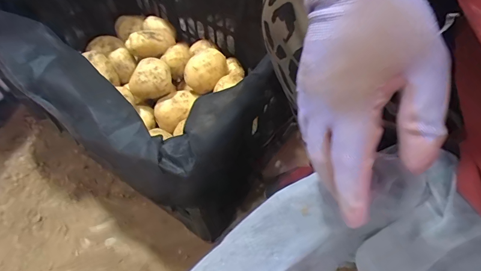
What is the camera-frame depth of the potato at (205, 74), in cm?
63.6
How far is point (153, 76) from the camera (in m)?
0.602
